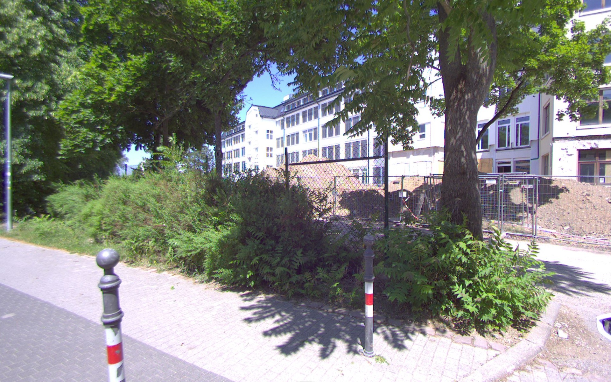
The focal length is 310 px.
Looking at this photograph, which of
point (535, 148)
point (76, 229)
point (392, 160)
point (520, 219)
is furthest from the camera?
point (392, 160)

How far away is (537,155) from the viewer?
28881 mm

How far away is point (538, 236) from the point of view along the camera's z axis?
9.93m

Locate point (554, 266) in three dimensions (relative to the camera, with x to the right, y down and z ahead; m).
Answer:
(5.09, 1.46, 6.45)

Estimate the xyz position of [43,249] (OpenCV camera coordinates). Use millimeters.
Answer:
(-5895, 1204, 6988)

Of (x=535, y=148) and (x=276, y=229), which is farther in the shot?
(x=535, y=148)

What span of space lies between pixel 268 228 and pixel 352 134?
1.94 meters

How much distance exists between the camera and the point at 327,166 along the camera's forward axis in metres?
26.5

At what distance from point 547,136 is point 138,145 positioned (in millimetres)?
28609

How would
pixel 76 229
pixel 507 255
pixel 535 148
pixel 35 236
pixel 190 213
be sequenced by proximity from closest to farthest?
pixel 190 213
pixel 507 255
pixel 35 236
pixel 76 229
pixel 535 148

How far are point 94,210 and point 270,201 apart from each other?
16.5 ft

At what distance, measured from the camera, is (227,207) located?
5.46m

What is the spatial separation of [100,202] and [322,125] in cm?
651

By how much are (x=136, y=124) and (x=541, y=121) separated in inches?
1271

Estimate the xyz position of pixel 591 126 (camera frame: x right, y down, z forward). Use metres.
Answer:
(20.81, -4.71, 22.99)

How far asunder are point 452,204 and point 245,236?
3.06 m

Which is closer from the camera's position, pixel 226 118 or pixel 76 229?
pixel 76 229

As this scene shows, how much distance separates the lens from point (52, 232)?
8398 mm

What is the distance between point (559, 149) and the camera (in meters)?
24.0

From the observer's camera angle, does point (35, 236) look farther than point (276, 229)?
Yes

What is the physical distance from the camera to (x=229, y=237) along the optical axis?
467cm

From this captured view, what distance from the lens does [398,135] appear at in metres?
16.0

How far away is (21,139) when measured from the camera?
11235mm
